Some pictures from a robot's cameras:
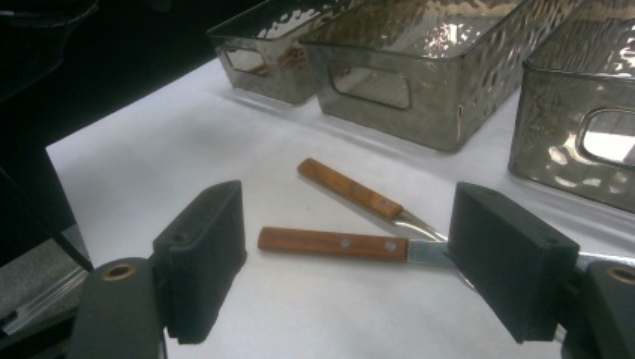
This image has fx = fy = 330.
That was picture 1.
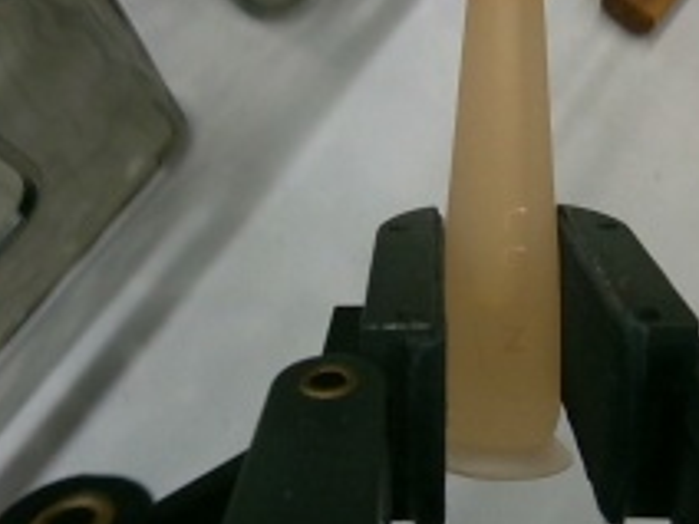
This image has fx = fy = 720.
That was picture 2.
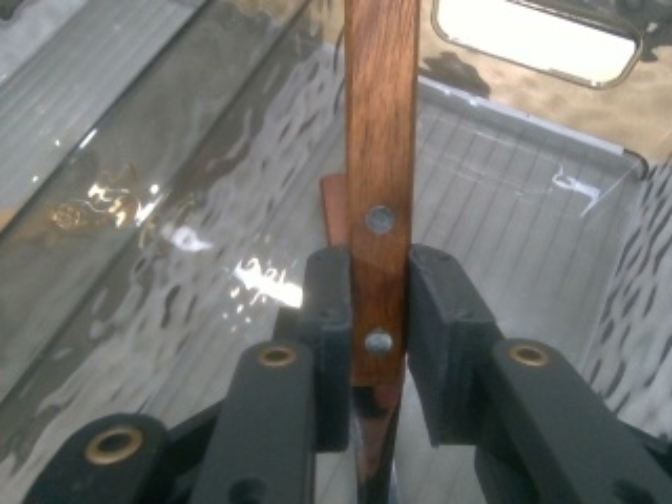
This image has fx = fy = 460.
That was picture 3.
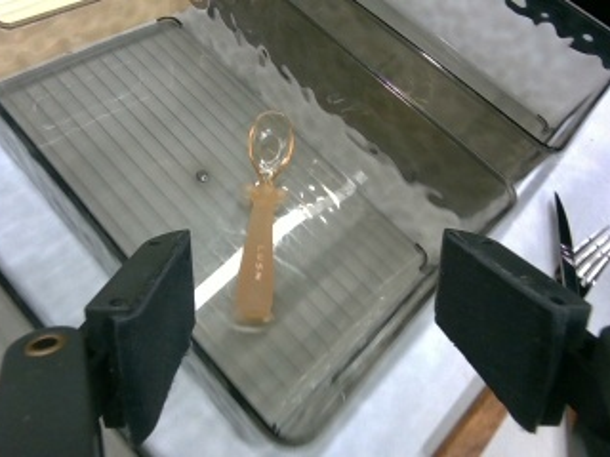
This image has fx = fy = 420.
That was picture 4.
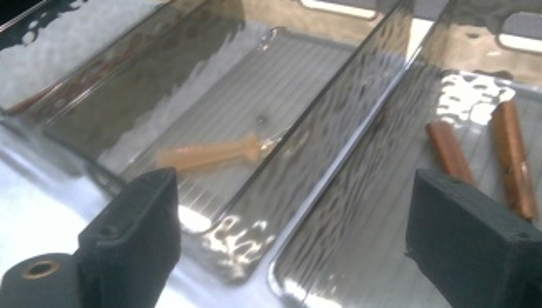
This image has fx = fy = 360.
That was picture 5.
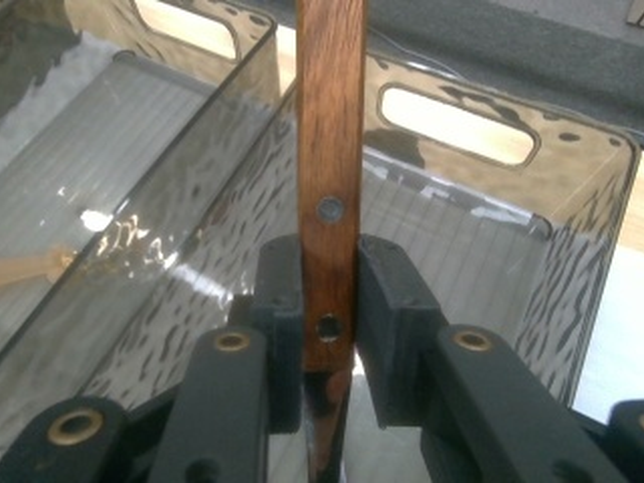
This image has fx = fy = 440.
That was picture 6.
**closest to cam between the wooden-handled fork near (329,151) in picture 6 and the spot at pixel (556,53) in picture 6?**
wooden-handled fork near (329,151) in picture 6

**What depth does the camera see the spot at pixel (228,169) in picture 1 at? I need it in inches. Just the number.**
12.1

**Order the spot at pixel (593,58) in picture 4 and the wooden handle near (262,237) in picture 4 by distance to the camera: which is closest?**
wooden handle near (262,237) in picture 4

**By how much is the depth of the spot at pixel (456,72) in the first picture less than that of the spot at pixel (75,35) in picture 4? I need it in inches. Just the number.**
2.2

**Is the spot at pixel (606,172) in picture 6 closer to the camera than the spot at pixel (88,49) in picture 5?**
Yes.

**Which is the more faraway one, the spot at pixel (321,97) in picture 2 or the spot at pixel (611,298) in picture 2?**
spot at pixel (321,97) in picture 2

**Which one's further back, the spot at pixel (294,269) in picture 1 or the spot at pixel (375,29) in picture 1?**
spot at pixel (375,29) in picture 1

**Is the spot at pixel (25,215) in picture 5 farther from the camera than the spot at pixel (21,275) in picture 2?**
Yes.

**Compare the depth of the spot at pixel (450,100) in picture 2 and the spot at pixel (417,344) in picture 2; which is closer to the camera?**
spot at pixel (417,344) in picture 2

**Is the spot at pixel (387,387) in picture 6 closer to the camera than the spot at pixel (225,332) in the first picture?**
Yes.

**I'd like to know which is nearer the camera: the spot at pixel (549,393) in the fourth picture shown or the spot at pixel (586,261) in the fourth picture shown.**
spot at pixel (549,393) in the fourth picture shown

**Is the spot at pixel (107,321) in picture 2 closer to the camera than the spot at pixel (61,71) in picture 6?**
Yes.

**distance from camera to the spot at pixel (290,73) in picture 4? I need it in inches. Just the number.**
11.0

